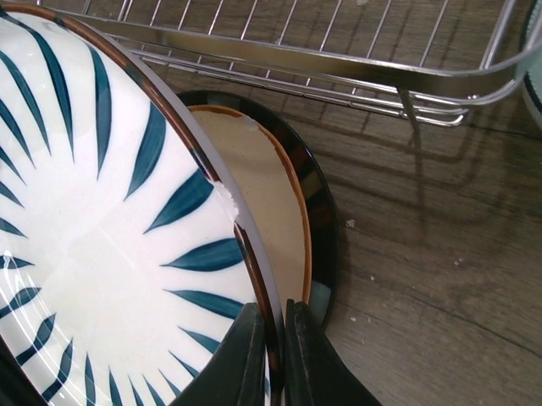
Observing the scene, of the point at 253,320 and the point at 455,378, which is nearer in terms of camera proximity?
the point at 253,320

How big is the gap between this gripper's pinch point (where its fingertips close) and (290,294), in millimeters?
82

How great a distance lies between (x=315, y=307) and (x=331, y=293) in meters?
0.012

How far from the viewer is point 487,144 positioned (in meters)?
0.181

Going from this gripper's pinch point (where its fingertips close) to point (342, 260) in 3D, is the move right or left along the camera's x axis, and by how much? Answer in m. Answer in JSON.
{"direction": "right", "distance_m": 0.044}

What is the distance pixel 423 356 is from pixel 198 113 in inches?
7.89

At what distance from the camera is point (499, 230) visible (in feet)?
0.572

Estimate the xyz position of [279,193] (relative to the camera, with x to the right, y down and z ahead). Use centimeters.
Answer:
(0.6, -0.6, 19.0)

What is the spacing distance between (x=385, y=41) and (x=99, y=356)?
0.245m

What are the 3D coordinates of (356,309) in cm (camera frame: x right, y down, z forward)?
(5.2, 6.4, 19.9)

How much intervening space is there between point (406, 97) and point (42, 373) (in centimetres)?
22.4

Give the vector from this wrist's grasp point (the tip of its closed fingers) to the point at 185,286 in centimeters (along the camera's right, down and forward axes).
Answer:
(-3.3, -0.3, 2.8)

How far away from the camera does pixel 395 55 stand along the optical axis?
207mm

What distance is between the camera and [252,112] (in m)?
0.210

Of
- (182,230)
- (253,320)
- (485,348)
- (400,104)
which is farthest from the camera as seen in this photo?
(400,104)

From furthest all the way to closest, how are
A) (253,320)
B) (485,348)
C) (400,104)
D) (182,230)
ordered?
(400,104), (485,348), (182,230), (253,320)

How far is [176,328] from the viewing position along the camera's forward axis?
131mm

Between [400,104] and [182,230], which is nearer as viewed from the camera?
[182,230]

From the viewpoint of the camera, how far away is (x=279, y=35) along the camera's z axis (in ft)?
0.802

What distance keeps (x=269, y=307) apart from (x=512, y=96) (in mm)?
185

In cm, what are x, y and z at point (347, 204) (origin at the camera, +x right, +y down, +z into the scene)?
(4.9, 0.1, 20.9)

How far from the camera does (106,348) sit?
0.518ft

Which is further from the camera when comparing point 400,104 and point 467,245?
point 400,104

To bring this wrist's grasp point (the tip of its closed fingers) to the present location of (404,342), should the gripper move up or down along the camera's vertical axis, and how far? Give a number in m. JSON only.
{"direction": "down", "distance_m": 0.045}

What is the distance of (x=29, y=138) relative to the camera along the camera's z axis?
0.145 m

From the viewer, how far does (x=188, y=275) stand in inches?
4.78
